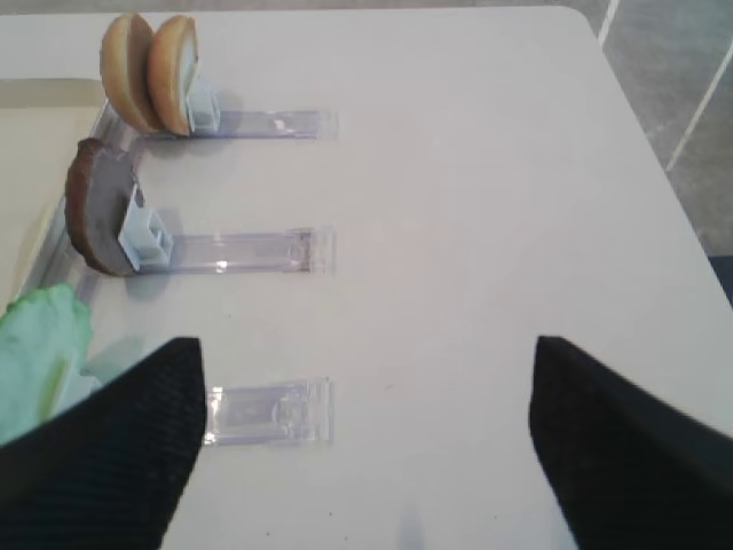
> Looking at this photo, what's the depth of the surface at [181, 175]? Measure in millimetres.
Roughly 463 millimetres from the viewpoint.
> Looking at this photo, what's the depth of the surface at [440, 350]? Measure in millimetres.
Roughly 361 millimetres from the viewpoint.
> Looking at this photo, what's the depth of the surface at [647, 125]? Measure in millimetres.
Roughly 1715 millimetres from the viewpoint.
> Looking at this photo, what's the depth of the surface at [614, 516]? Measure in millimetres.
Roughly 86 millimetres from the viewpoint.
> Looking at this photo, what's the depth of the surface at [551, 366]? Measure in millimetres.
Roughly 109 millimetres from the viewpoint.
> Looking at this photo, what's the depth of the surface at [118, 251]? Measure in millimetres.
Roughly 366 millimetres from the viewpoint.
